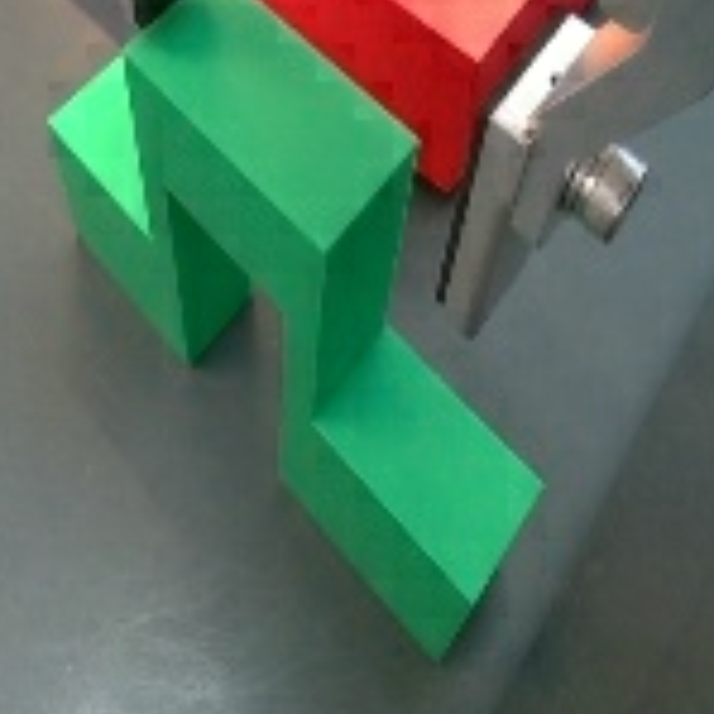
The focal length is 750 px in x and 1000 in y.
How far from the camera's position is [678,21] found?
0.091 m

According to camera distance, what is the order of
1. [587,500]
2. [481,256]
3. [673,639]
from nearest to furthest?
[481,256] → [673,639] → [587,500]

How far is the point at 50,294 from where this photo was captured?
24.7 cm

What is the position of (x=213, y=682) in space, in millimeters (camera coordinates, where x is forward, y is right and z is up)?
(208, -40, -67)

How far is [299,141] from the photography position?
0.153 metres

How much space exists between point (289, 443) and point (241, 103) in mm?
80

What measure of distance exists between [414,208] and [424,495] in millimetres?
111

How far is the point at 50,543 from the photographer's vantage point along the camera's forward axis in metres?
0.216

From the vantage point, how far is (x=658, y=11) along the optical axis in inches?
3.61

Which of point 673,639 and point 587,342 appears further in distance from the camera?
point 587,342

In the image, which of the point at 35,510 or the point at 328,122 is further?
the point at 35,510

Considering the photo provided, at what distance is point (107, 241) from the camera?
23.6 centimetres

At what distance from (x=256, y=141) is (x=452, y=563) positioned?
8.6 centimetres

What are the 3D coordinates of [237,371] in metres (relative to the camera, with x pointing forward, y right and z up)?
(0.244, -0.040, -0.003)

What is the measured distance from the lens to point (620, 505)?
0.737 ft

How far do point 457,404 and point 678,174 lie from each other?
0.488ft

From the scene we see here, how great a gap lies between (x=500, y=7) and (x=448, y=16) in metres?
0.018

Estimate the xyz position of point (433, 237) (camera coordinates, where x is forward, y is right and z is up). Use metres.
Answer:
(0.271, 0.027, 0.033)

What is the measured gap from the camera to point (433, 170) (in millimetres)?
269

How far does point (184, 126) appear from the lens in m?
0.156

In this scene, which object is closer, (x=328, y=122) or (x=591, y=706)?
(x=328, y=122)

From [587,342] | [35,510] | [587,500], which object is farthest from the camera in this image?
[587,342]
